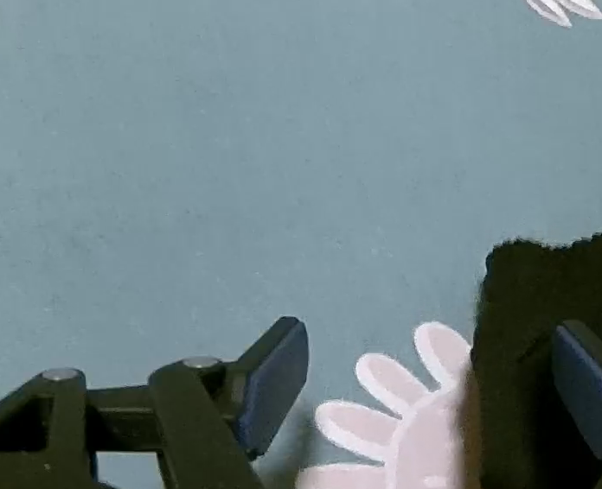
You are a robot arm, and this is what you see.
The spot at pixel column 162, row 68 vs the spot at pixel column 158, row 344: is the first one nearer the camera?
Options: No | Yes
No

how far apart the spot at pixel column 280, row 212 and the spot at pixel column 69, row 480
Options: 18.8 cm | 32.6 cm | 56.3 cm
18.8 cm

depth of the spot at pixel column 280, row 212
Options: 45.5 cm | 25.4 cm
25.4 cm

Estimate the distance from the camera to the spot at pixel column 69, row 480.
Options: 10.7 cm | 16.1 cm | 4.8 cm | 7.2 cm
7.2 cm

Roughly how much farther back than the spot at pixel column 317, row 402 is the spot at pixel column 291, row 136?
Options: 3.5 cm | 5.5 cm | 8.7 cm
5.5 cm

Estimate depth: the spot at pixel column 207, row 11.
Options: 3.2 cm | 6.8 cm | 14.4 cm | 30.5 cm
30.5 cm

